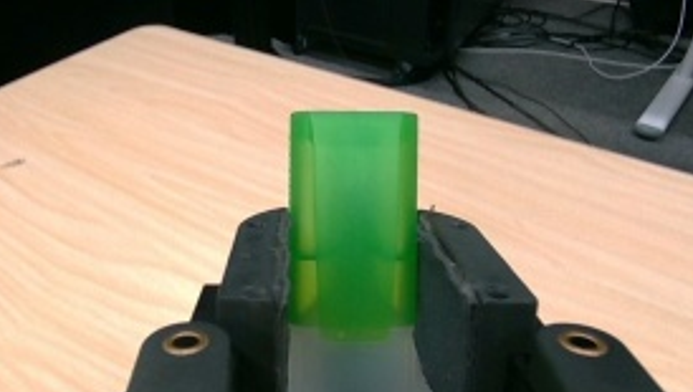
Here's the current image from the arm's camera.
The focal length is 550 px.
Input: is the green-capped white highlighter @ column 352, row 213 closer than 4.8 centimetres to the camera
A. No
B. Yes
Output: A.
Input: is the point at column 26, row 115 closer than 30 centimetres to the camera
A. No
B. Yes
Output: A.
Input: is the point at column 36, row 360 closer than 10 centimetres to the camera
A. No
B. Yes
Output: A.
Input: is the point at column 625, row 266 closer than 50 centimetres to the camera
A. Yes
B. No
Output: A.
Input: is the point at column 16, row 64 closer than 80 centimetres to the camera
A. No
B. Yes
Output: A.
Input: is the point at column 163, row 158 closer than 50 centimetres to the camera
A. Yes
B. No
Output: A.
